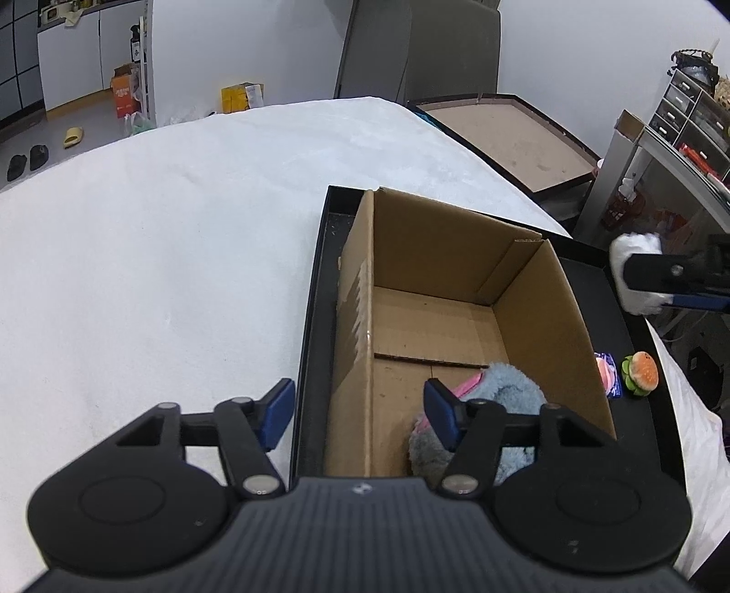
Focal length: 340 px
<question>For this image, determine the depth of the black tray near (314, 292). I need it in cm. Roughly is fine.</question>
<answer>26 centimeters</answer>
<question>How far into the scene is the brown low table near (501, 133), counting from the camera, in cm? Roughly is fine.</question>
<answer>64 centimeters</answer>
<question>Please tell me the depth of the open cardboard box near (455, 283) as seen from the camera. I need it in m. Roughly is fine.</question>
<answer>0.28 meters</answer>
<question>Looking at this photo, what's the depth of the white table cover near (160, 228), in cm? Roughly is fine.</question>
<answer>31 centimeters</answer>
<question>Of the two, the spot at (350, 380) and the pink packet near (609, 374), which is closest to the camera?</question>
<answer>the spot at (350, 380)</answer>
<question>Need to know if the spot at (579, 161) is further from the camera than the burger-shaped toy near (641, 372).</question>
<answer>yes</answer>
